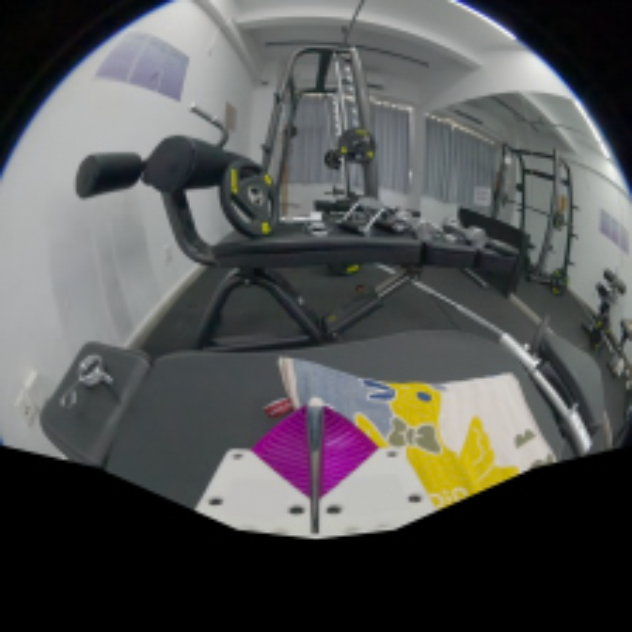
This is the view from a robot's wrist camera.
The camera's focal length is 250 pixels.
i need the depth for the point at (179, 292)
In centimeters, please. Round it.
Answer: 157 cm from the camera.
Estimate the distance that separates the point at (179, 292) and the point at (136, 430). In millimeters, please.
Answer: Roughly 1581 mm in a straight line.
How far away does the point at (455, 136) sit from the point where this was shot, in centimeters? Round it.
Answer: Looks like 349 cm.
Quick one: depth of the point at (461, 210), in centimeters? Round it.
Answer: Its depth is about 266 cm.
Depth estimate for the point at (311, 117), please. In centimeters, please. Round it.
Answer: It's about 331 cm away.
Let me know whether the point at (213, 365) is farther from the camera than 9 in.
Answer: yes
